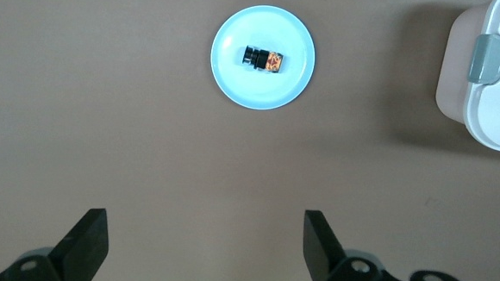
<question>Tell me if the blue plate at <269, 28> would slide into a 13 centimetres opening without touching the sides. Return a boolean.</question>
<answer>False</answer>
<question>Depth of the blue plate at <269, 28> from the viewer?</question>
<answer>Roughly 60.5 centimetres.</answer>
